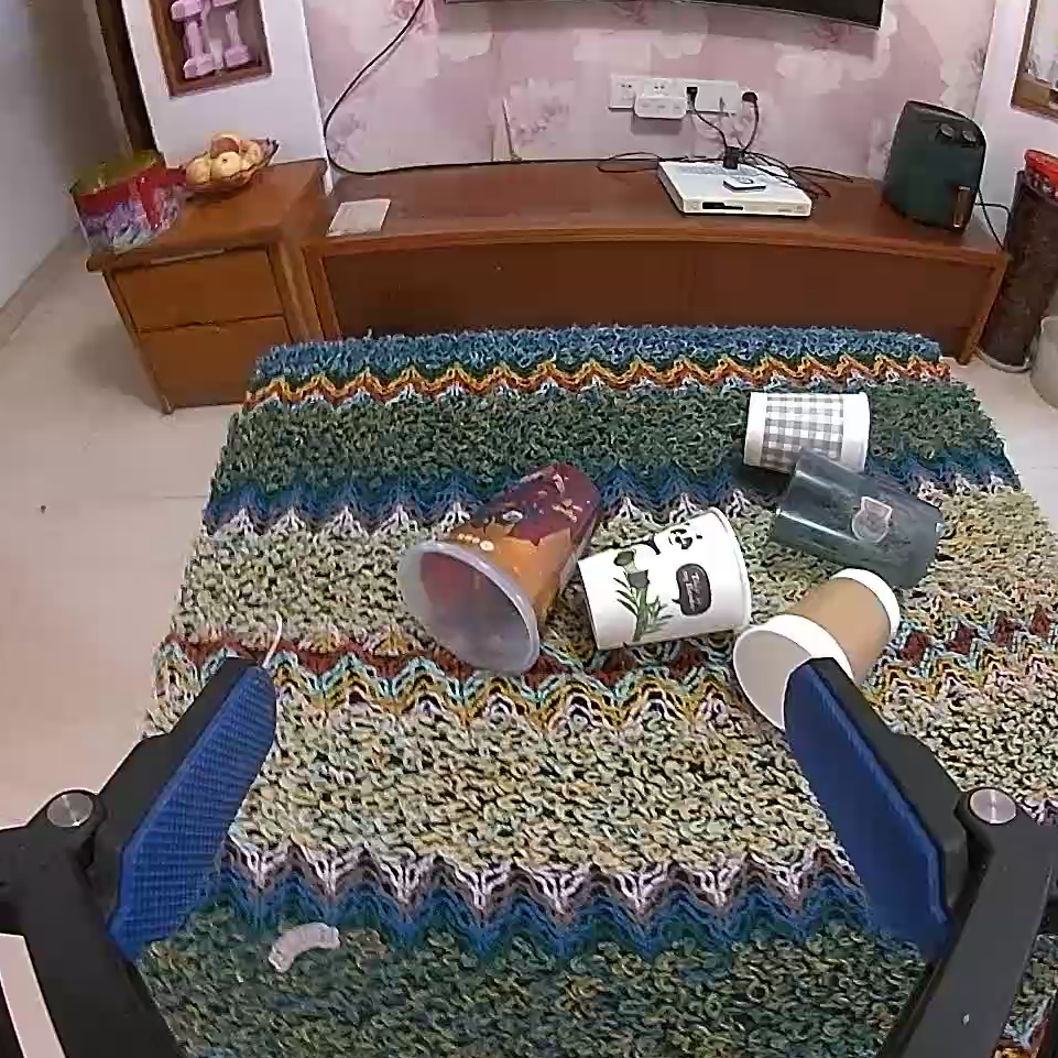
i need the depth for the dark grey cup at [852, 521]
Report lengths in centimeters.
37.1 centimeters

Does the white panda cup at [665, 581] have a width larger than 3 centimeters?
yep

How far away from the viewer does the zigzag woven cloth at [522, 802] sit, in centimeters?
32.1 centimeters

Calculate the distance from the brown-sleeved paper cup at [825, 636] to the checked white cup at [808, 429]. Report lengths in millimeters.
167 millimeters

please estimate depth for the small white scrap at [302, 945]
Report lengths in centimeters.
26.5 centimeters

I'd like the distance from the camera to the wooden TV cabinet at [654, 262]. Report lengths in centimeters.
137.5 centimeters

